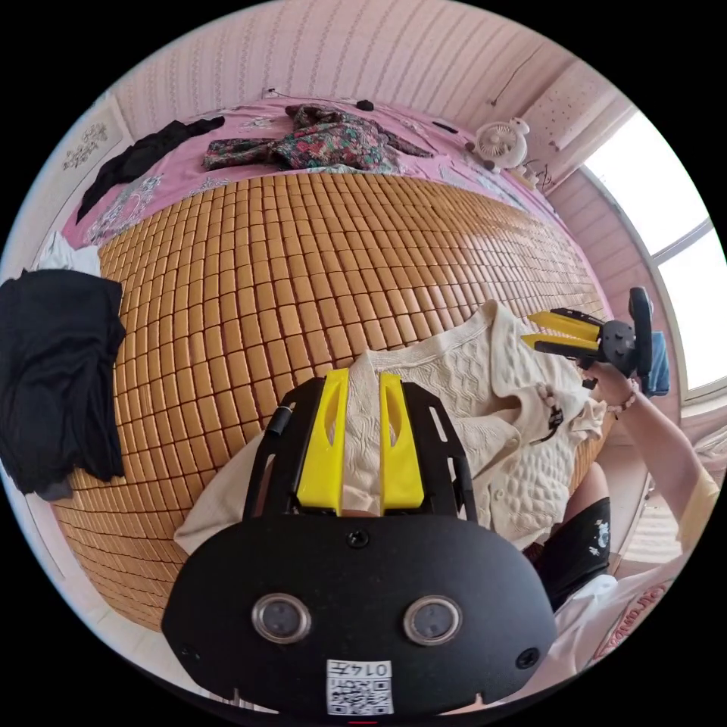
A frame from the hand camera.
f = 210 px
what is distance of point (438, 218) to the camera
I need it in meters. Approximately 0.36 m.
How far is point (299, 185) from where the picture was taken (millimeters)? Somewhere near 304 mm.
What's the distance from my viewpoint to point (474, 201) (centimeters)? That's 43 cm.
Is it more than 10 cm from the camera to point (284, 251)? yes
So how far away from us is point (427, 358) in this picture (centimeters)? It's 27 cm away.
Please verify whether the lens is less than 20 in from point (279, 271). yes
